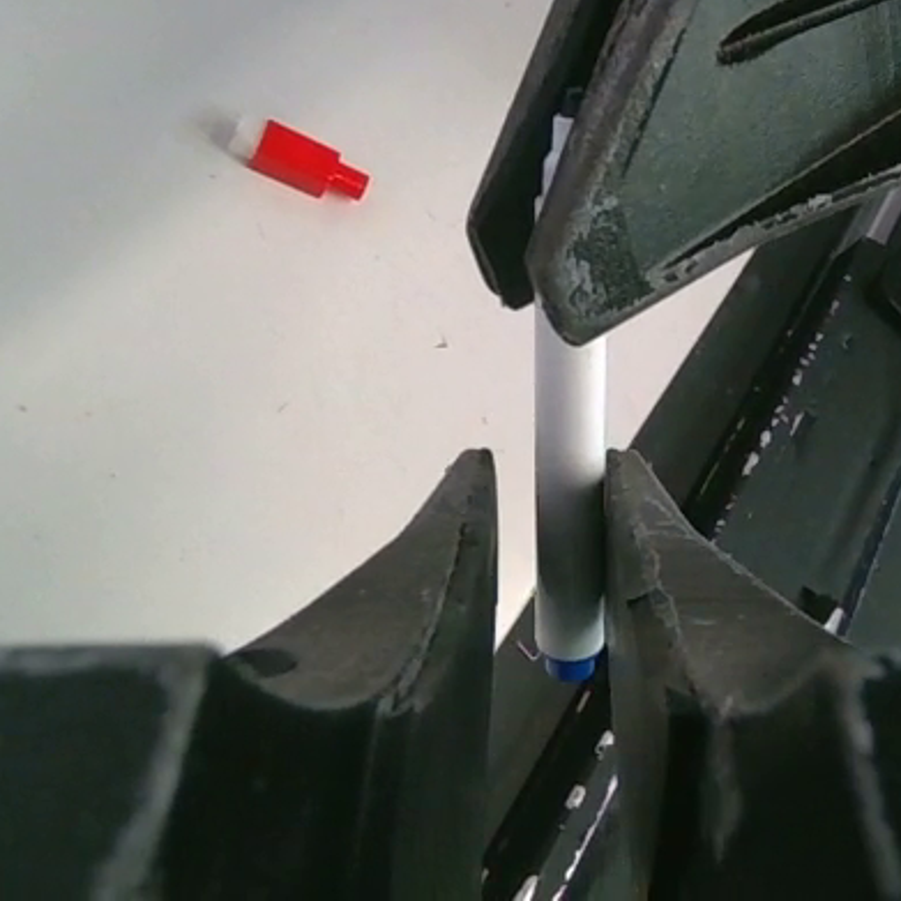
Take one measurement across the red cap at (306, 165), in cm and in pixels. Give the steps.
True size ≈ 3.4 cm
Opposite edges: (258, 141), (363, 194)
Apparent size = sqrt((363 - 258)^2 + (194 - 141)^2) = 118 px
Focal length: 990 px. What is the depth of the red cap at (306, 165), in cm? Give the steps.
Depth = focal length * true size / apparent size = 990 * 3.4 / 118 = 28.5 cm
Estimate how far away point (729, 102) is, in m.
0.117
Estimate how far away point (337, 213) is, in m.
0.310
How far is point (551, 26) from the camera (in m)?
0.121
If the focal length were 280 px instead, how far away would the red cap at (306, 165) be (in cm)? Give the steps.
Depth = focal length * true size / apparent size = 280 * 3.4 / 118 = 8.1 cm
